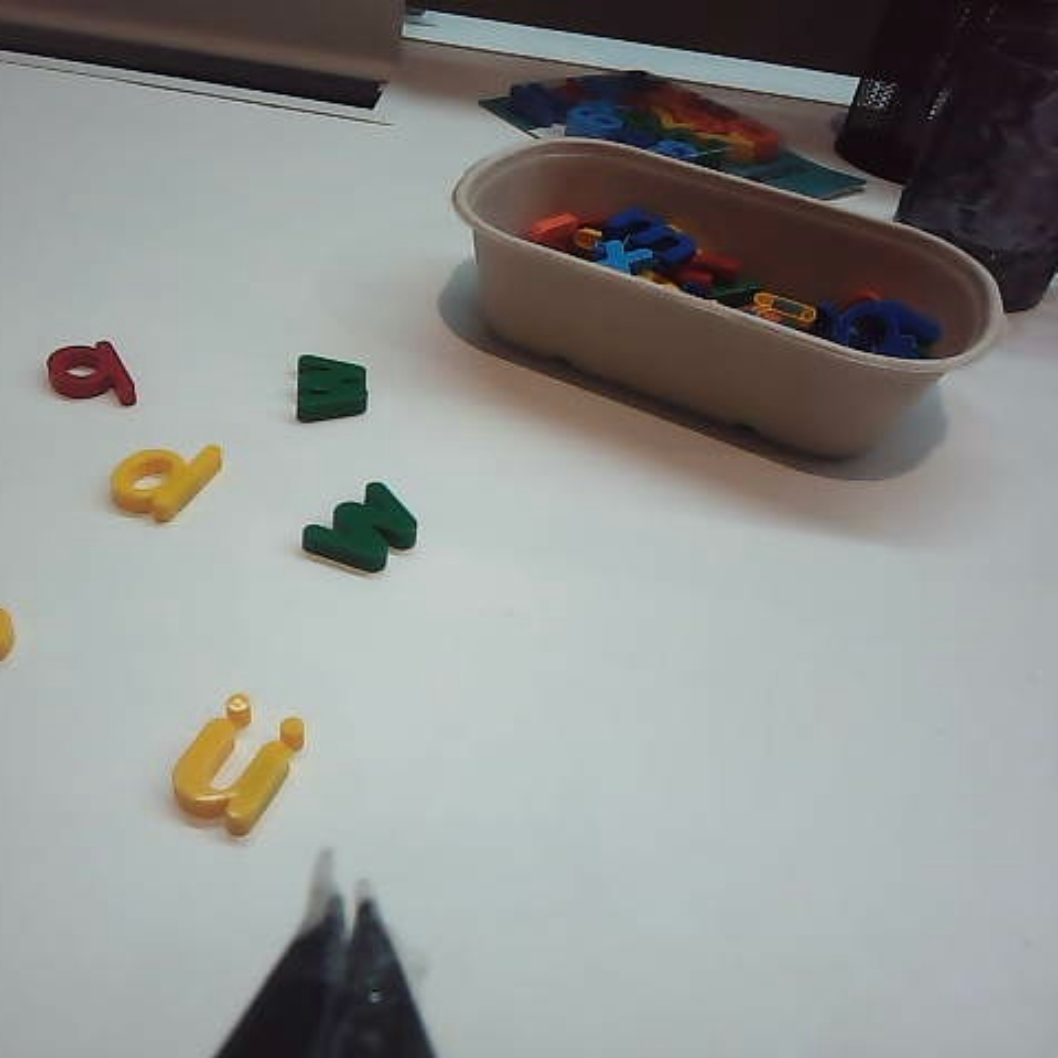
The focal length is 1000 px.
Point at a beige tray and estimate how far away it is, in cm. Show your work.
Pixel: (691, 353)
Edges: (470, 227), (950, 367)
Size in the image = sqrt((950 - 470)^2 + (367 - 227)^2) = 500 px
Actual size: about 15.5 cm
Distance from the camera = focal length * actual size / size in the image = 1000 * 15.5 / 500 = 31.0 cm
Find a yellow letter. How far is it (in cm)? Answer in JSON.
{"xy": [234, 768], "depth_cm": 22.3}
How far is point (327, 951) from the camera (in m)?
0.086
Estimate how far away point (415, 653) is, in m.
0.255
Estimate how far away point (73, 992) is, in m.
0.184
